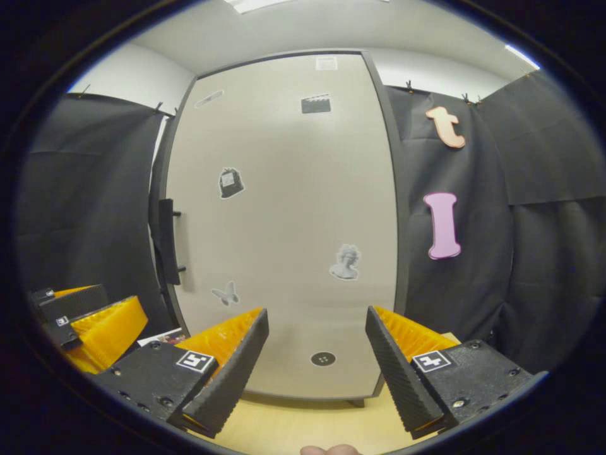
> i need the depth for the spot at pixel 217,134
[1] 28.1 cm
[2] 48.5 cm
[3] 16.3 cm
[1] 28.1 cm
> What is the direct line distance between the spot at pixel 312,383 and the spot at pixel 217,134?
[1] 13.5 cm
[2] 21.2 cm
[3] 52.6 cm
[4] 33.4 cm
[3] 52.6 cm
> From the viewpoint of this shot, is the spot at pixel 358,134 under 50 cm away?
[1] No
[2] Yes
[2] Yes
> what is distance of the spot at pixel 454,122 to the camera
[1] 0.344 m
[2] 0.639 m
[2] 0.639 m
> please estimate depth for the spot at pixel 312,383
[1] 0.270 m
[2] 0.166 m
[1] 0.270 m
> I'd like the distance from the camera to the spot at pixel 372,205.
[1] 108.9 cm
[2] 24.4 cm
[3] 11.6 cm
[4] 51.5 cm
[2] 24.4 cm
